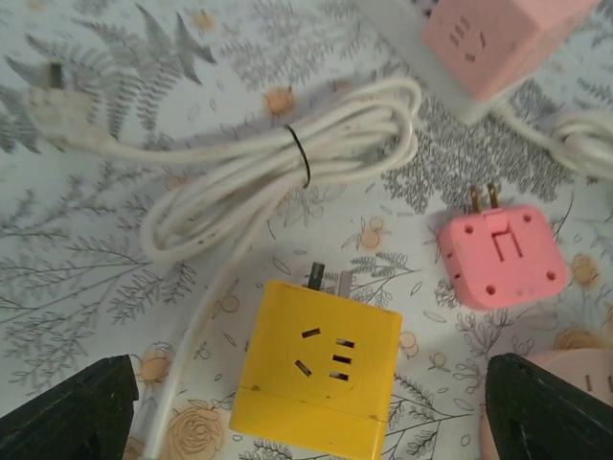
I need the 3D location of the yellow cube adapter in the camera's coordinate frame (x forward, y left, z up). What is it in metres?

0.157, -0.005, -0.062

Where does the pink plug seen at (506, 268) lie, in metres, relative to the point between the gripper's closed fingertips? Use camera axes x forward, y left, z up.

0.138, -0.114, 0.012

